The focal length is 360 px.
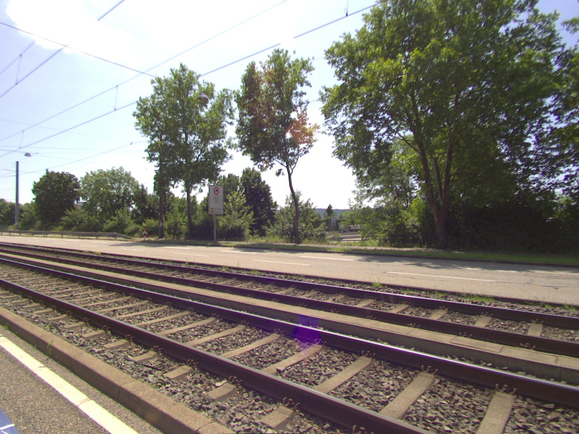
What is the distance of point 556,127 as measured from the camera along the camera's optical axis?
23.0m

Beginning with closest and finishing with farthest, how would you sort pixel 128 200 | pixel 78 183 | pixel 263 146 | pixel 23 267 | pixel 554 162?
pixel 23 267 → pixel 554 162 → pixel 263 146 → pixel 128 200 → pixel 78 183

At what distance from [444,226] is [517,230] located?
13.6 feet

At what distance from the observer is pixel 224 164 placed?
112 feet

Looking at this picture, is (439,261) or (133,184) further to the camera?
(133,184)

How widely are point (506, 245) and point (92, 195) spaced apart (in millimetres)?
48739

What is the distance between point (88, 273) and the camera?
10037mm

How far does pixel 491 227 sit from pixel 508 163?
13.3ft

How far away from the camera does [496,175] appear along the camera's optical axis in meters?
21.9

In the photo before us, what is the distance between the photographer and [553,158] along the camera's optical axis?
857 inches

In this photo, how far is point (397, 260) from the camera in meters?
16.9

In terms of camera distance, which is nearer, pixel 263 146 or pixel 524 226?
pixel 524 226

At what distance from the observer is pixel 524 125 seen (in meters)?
20.6

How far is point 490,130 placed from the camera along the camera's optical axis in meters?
19.3

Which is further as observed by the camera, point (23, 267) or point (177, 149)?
point (177, 149)

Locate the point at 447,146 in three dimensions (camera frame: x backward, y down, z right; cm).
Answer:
(-2597, -477, 1091)

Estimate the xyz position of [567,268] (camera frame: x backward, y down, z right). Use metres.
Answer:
(-14.58, 1.91, 10.56)

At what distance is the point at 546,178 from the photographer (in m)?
24.2

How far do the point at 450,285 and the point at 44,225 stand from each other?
2472 inches

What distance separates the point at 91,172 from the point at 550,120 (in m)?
59.2

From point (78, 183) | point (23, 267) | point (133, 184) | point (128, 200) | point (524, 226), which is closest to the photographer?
point (23, 267)

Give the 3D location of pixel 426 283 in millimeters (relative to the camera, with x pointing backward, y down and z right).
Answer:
(-9487, 1631, 3464)

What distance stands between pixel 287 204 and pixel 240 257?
18.2m
